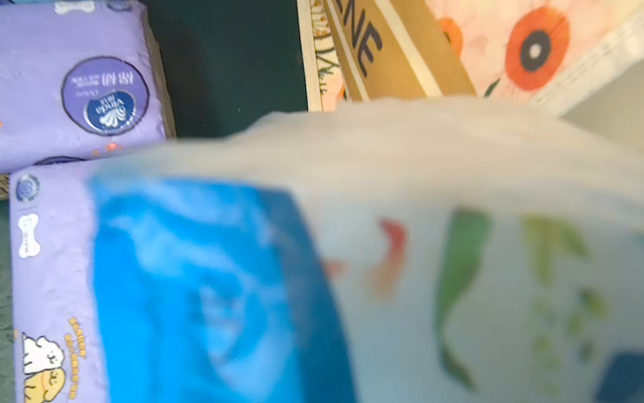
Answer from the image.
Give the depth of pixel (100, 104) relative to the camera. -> ~25.7 centimeters
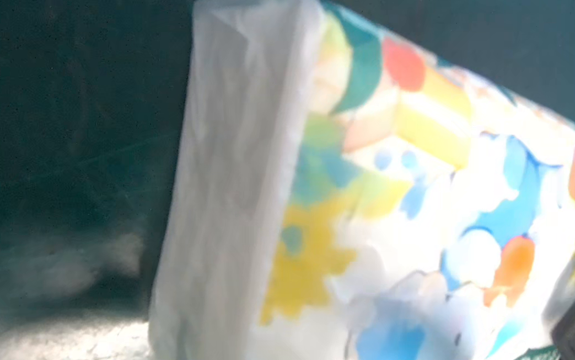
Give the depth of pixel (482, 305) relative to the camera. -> ~8.6 centimeters
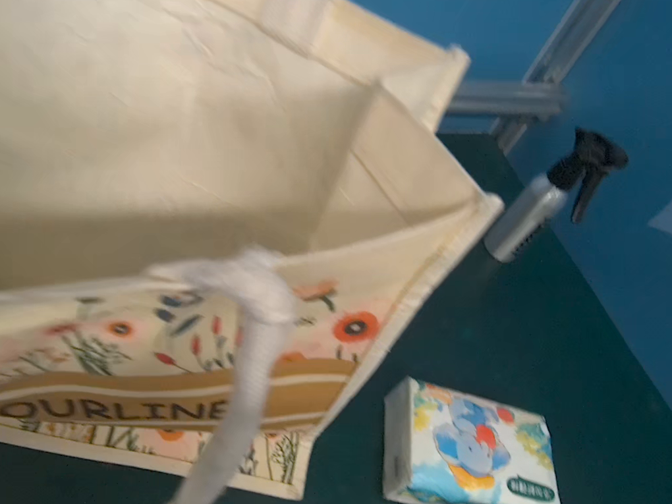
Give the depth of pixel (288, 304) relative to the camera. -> ~12.7 centimeters
